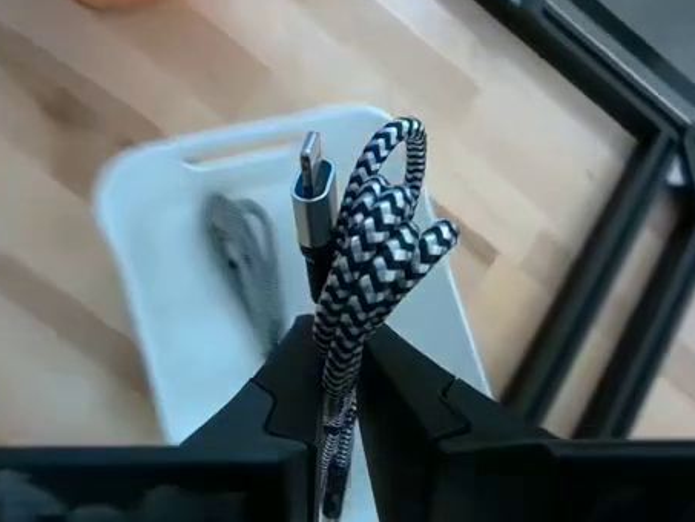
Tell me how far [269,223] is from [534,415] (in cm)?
18.9

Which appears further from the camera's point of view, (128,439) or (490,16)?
(490,16)

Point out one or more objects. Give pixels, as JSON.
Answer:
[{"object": "coiled black-and-white braided USB cable", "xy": [373, 217]}, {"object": "grey cable", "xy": [249, 269]}, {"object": "silver plug", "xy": [310, 191]}]

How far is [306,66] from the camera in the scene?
30.8 cm

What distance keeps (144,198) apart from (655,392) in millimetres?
339

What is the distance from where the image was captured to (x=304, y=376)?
77mm

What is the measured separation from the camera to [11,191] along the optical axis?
0.25 m

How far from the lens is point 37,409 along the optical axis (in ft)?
0.77

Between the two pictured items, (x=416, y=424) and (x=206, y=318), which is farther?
(x=206, y=318)

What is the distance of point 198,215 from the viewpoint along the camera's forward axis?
0.27 metres

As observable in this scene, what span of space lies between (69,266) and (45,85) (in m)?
0.10

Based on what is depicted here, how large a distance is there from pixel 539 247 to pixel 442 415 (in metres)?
0.29

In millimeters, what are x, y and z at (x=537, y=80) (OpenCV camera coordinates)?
(131, -126, 359)

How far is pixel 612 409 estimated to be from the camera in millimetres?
320

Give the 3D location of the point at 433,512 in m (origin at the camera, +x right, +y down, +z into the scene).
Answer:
(0.011, 0.032, 0.065)

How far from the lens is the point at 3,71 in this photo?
0.25 metres

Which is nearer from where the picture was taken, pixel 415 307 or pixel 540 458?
pixel 540 458

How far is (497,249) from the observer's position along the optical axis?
32.9 centimetres
